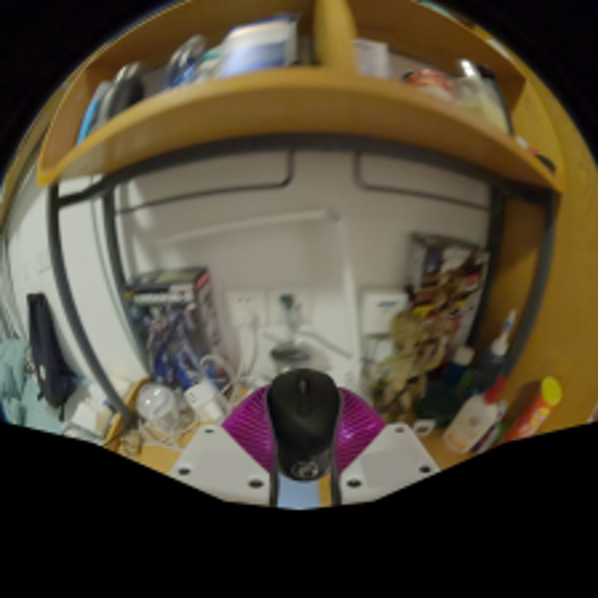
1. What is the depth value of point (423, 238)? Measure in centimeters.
39.6 centimeters
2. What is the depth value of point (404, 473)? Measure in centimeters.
6.1 centimeters
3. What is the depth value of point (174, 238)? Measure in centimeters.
34.9 centimeters
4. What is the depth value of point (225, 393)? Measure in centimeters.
52.6 centimeters
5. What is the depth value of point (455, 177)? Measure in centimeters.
36.4 centimeters
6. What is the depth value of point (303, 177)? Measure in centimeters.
38.3 centimeters
